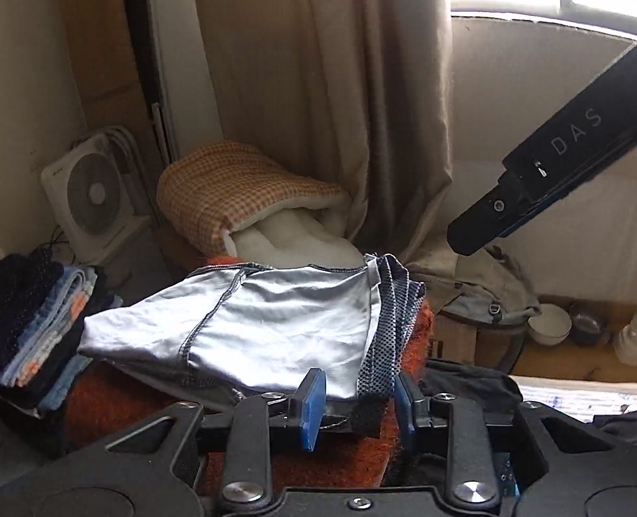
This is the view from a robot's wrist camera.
### Estimate the camera's range to pixel (147, 293). I need it in cm. Round it. Answer in JSON.
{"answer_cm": 128}

### Which of pixel (441, 434) and pixel (234, 40) is at the front, depth-wise? Answer in JSON.
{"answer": "pixel (441, 434)"}

### Depth-wise, which is further back, pixel (579, 437) or pixel (138, 5)? Answer in JSON.
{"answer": "pixel (138, 5)"}

### Say whether pixel (119, 98) is located less than 50cm from the camera that shot this. Answer in JSON.
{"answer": false}

